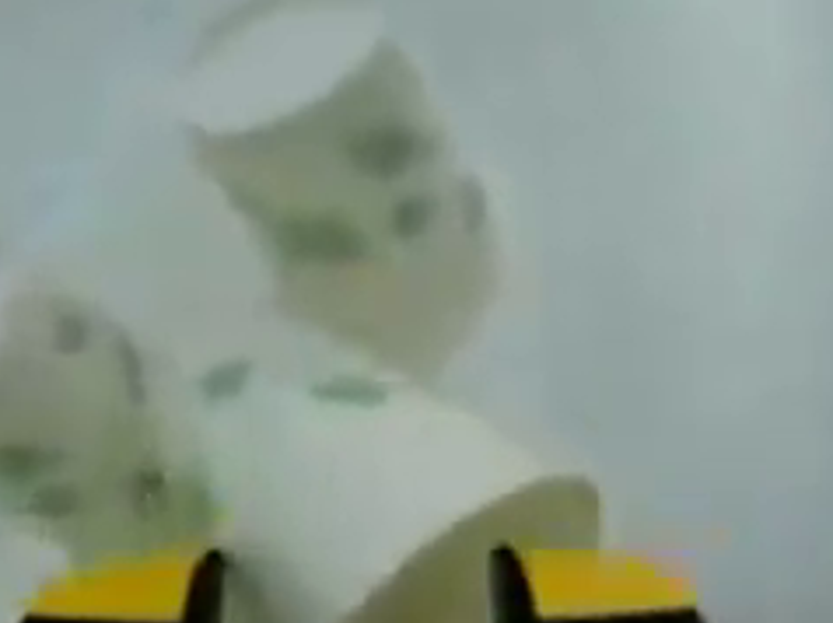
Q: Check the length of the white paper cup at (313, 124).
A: 10.2 cm
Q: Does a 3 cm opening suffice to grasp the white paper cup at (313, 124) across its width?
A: nope
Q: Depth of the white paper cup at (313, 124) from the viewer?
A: 14.6 cm
